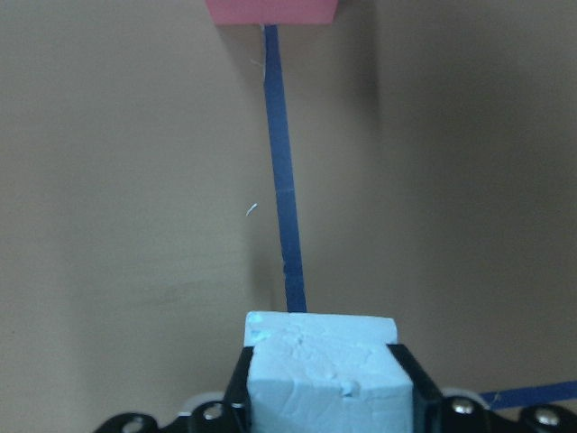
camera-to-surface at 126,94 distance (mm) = 206
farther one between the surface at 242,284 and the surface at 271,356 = surface at 242,284
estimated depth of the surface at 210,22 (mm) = 204
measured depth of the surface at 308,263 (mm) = 219
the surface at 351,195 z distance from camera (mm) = 215
